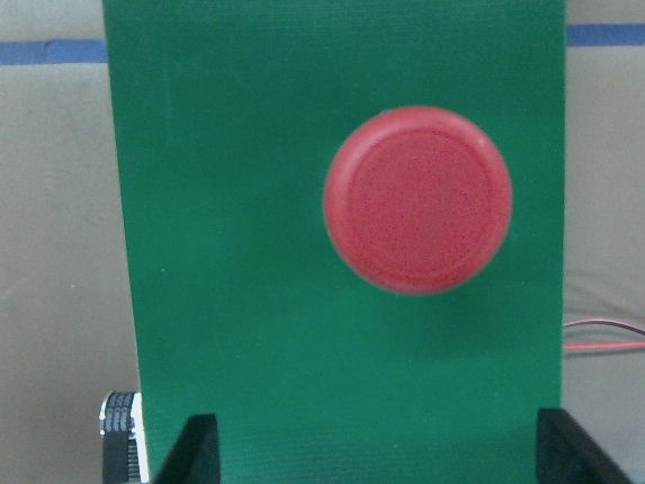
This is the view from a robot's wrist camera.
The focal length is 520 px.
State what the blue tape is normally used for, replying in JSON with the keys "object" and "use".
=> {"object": "blue tape", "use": "marking lines or masking off areas on a surface"}
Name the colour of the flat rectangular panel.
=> Dark green
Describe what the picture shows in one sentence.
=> A round red disc-like object sits on a flat green rectangular panel above a pale surface with blue tape, with dark gripper tips at the bottom edge and thin wires at the right.
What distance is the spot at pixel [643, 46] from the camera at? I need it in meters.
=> Approximately 0.241 meters
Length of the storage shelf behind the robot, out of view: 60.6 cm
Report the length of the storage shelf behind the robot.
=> The storage shelf behind the robot is 60.6 cm long.
